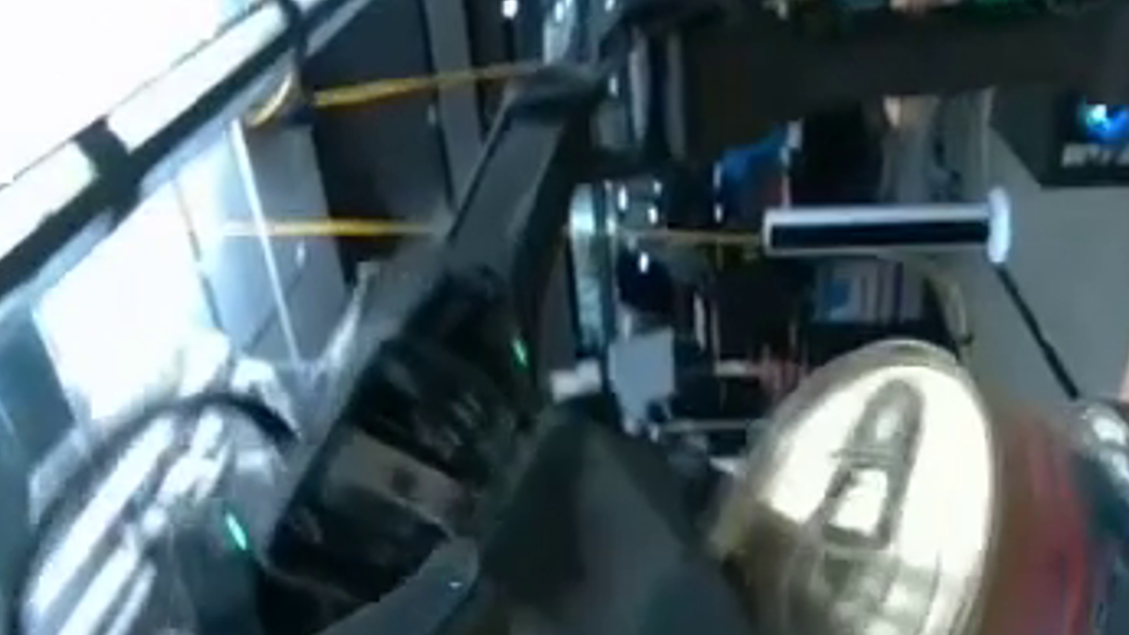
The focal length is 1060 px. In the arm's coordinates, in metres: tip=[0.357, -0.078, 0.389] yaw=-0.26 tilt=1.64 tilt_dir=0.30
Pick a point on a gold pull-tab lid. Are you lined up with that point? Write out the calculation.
Gold pull-tab lid: at (865, 577)
Going straight down, the gripper lands: right of the picture
Gap right in the picture ≈ 0.034 m, after correcting for the viewing angle (in raw pixels, the point is left of the landing spot)
Gap up in the picture ≈ 0.054 m
Picture right, in the arm's axes = (cos(yaw), sin(yaw)) = (cos(-0.26), sin(-0.26)) = (0.966, -0.257)
Picture up, in the arm's axes = (-sin(yaw), cos(yaw)) = (0.257, 0.966)
Move = gap right * picture right + gap up * picture up = 0.034 * (0.966, -0.257) + 0.054 * (0.257, 0.966) = (0.047, 0.043) m
Target = tip + move = (0.357, -0.078) + (0.047, 0.043) = (0.404, -0.035) m
Distance to move = sqrt(0.047^2 + 0.043^2) = 0.064 m
Lined up (within 0.02 m)? 0.064 >= 0.02, so no
